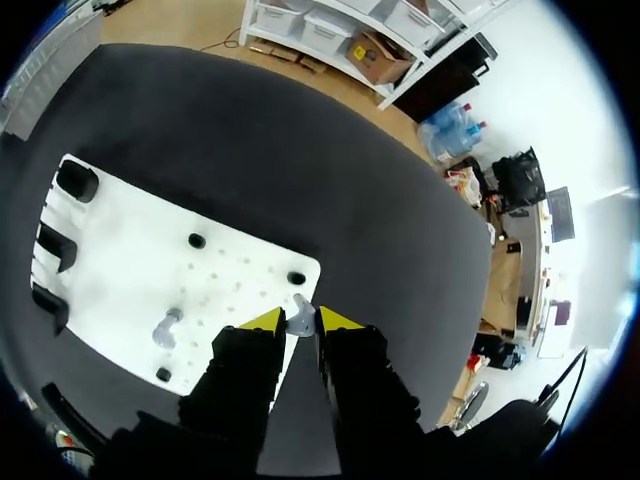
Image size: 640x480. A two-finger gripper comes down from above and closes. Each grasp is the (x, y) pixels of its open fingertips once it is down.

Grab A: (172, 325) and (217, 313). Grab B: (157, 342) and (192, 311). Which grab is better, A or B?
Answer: B

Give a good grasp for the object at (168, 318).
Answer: [[149, 320], [194, 328]]

